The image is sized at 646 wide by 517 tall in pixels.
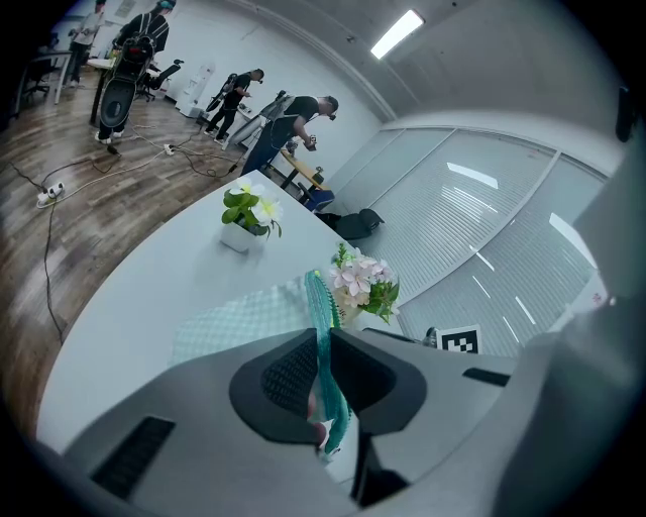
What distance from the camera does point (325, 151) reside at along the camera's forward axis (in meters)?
2.907

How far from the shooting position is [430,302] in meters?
0.695

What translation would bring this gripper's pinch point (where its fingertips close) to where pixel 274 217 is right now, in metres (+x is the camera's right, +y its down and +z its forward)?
(-0.093, -0.122, 0.155)

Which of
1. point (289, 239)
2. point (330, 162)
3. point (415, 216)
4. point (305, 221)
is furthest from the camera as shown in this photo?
point (330, 162)

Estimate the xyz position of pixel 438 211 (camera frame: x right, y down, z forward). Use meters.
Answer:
(0.842, -0.316, 0.918)

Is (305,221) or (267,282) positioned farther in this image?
(305,221)

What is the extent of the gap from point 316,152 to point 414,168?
89.48 inches

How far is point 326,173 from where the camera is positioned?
3155mm

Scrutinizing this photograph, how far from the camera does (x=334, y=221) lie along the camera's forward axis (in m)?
1.380

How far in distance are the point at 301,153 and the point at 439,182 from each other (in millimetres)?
2793

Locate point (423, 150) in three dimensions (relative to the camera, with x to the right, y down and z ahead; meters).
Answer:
(1.169, -1.199, 1.353)

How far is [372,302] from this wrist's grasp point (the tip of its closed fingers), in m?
0.272

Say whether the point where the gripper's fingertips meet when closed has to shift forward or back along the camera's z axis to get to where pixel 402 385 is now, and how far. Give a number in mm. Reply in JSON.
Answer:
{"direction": "back", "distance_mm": 64}

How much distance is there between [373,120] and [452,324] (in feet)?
13.031

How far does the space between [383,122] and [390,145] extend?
1.457 m

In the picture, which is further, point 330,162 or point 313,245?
point 330,162

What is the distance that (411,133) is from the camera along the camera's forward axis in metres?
1.738

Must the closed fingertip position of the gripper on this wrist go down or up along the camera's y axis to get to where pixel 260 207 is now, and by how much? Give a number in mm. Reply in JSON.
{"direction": "up", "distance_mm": 135}

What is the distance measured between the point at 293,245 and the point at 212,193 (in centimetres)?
28.7

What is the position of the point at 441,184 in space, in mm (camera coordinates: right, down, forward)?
(986, -585, 995)

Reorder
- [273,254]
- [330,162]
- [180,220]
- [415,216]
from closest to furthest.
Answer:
[180,220] < [273,254] < [415,216] < [330,162]

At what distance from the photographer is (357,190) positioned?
2.025 metres

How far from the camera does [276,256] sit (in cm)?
39.4

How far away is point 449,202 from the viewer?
0.872 metres

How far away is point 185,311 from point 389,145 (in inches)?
115.65

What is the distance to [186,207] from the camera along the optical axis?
106.1 centimetres

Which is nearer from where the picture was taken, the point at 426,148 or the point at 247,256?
the point at 247,256
